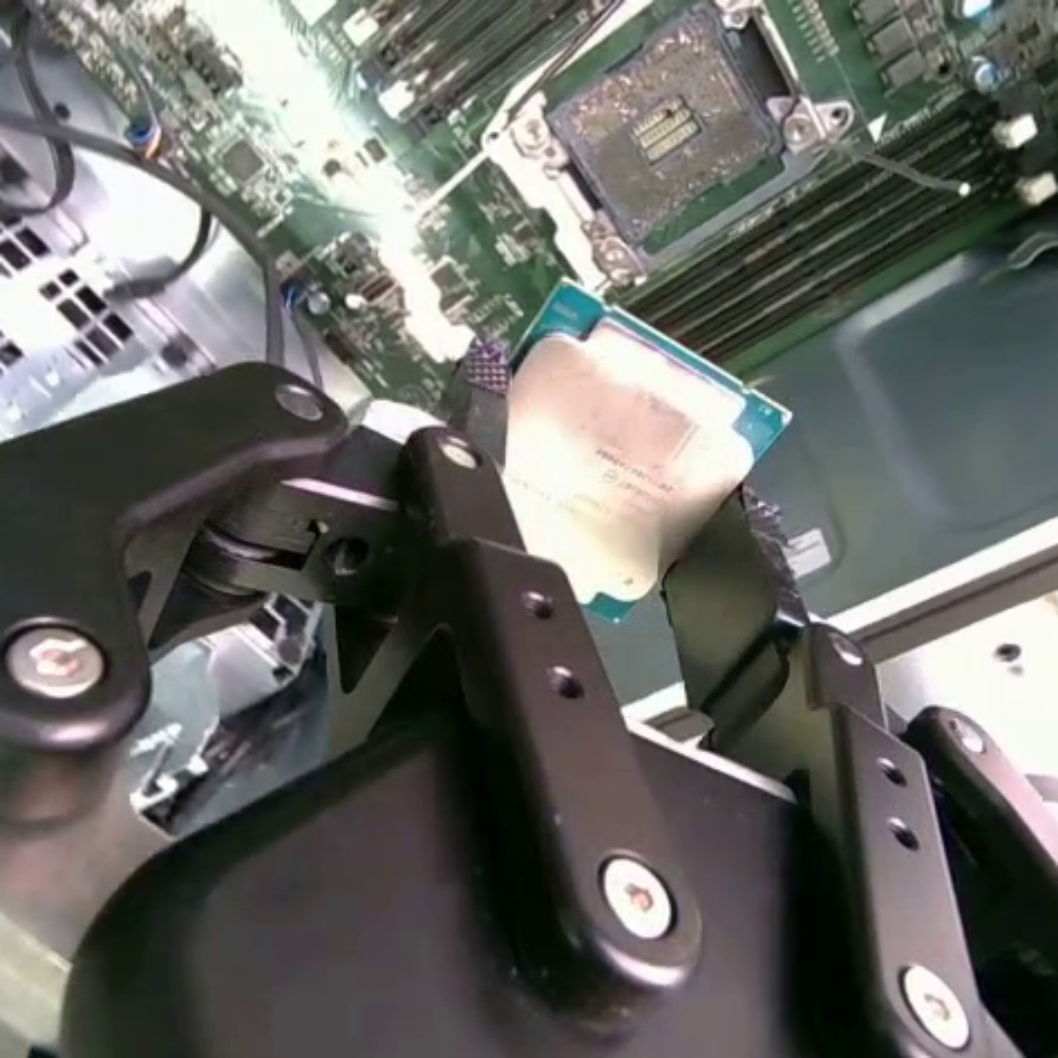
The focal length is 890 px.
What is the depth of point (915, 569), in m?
0.213
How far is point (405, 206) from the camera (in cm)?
30.3
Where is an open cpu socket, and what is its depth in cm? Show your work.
Pixel: (681, 117)
Endpoints: (548, 216), (783, 48)
Size in the image = √((783 - 548)² + (216 - 48)²) = 289 px
Physical size ≈ 8.6 cm
Distance = focal length × physical size / size in the image = 890 × 8.6 / 289 = 26.5 cm
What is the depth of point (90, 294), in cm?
33.0
